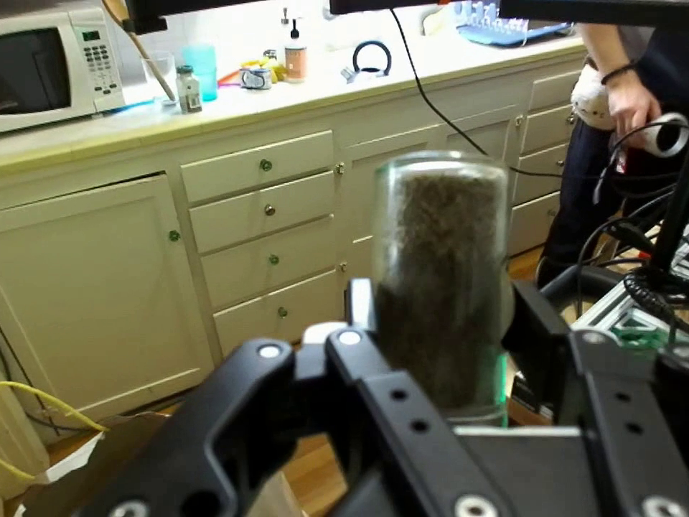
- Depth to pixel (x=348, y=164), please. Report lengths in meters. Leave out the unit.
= 1.627
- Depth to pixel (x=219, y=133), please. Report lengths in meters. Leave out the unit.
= 1.378
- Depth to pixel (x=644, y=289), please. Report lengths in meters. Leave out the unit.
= 0.694
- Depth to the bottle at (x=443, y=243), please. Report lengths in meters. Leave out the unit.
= 0.154
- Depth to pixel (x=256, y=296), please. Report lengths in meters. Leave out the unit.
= 1.711
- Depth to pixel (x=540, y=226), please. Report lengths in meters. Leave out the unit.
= 2.265
